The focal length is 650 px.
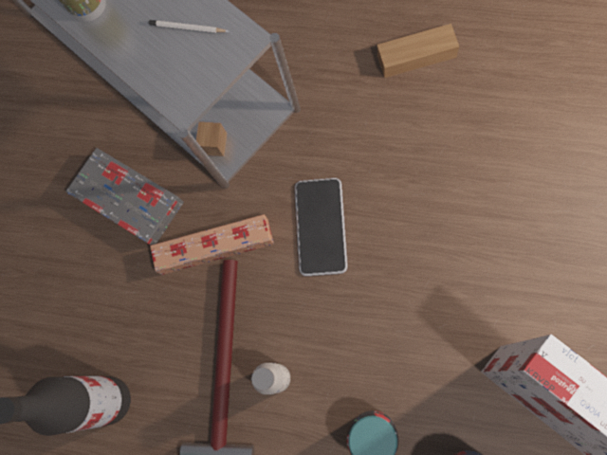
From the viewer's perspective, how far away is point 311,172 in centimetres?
109.9

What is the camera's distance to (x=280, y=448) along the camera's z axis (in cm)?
100.6

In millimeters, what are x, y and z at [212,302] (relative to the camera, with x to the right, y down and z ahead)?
(-148, 123, 1069)

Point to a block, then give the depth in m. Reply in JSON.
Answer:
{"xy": [417, 50], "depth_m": 1.086}

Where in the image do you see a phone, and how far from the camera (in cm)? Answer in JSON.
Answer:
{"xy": [321, 227], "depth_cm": 106.8}

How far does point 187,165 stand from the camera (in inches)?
44.39

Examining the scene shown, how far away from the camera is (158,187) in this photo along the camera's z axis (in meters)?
1.087

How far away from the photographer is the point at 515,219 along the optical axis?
41.06 inches

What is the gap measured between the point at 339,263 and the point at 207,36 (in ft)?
1.321

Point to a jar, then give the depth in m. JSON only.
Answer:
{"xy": [373, 435], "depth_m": 0.898}

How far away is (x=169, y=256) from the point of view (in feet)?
3.468

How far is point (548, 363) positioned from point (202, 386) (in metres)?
0.557

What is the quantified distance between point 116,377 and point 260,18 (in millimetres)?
669

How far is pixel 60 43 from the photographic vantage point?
1.209m

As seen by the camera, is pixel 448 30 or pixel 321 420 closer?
pixel 321 420

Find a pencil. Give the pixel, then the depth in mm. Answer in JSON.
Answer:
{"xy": [186, 27], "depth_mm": 900}

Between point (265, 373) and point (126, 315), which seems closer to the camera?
point (265, 373)

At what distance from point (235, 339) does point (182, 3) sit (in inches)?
20.36

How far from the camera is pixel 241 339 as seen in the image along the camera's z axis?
3.445 ft

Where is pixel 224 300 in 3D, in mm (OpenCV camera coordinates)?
(-126, 116, 1042)

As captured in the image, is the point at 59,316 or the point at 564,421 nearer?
the point at 564,421
